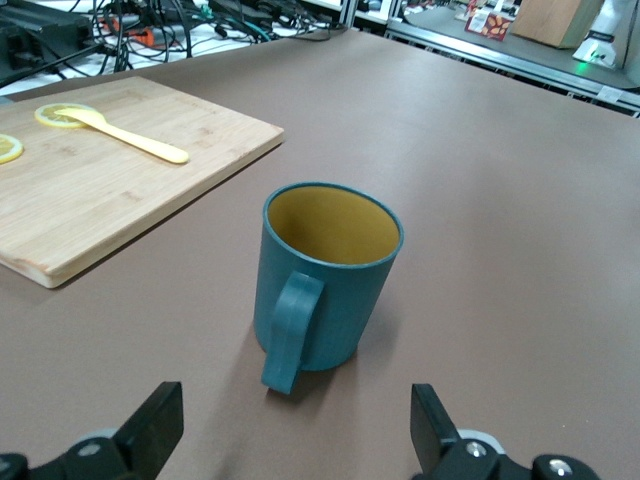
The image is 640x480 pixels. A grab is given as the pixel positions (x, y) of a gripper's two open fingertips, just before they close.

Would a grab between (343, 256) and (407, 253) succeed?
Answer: Yes

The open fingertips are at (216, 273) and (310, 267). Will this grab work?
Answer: Yes

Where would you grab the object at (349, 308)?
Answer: [[248, 246], [393, 289]]

